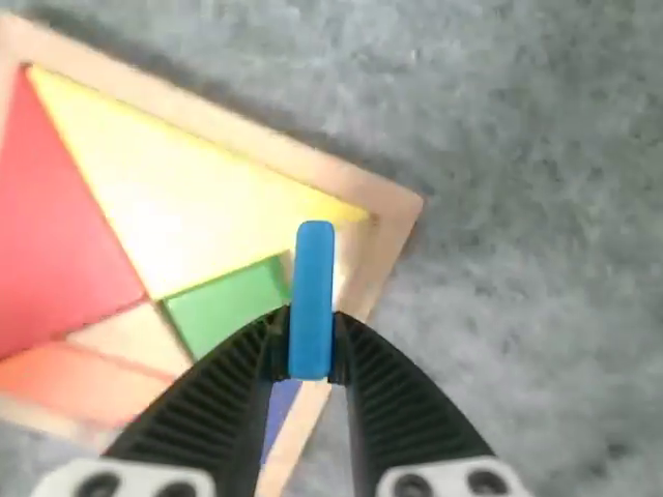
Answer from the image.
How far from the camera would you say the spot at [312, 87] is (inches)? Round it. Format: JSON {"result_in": 5}
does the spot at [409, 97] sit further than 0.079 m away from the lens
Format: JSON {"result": true}
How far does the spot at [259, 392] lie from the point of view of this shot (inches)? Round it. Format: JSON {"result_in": 4}
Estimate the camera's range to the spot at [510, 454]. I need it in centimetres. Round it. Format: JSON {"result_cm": 17}
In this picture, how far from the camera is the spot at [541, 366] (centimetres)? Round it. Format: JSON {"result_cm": 16}
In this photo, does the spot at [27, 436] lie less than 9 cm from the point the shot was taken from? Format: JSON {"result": false}
